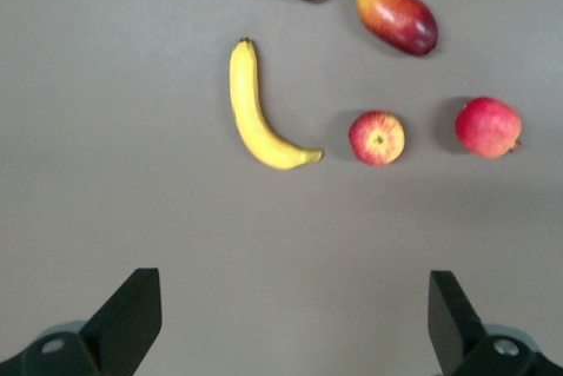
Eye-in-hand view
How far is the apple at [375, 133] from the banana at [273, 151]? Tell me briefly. roughly 0.139 metres
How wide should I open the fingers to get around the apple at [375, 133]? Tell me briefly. About 0.070 metres across.
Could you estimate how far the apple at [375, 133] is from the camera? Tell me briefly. Maybe 0.576 metres.
